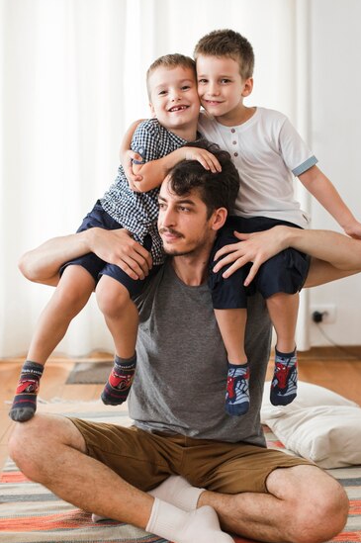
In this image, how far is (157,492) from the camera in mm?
2285

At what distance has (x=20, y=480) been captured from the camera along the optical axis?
2.73 meters

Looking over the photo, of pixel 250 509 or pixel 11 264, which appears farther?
pixel 11 264

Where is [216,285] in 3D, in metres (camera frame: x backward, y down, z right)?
(-2.16, 0.04, 0.10)

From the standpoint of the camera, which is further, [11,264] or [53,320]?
[11,264]

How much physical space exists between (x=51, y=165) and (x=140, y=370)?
2.40 metres

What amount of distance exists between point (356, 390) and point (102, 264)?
2.09m

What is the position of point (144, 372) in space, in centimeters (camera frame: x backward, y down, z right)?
(-236, 29, -10)

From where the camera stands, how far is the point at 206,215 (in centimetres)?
217

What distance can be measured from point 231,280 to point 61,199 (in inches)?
101

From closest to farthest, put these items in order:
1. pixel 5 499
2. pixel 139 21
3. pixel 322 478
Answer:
pixel 322 478 < pixel 5 499 < pixel 139 21

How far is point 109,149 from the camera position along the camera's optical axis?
14.7ft

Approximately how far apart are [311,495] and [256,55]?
297 cm

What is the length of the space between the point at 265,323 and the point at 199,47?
809 millimetres

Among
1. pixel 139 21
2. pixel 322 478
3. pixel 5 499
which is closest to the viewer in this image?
pixel 322 478

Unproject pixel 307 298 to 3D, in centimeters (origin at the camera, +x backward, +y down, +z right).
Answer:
(-447, 15, 70)

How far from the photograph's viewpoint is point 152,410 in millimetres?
2360

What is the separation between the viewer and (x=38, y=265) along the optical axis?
91.7 inches

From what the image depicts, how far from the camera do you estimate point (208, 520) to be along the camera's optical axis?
2.11 meters

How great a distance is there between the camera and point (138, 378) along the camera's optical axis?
239 centimetres

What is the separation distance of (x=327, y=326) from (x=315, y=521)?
272cm

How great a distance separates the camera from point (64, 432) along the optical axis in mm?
2202

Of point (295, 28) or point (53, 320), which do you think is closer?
point (53, 320)
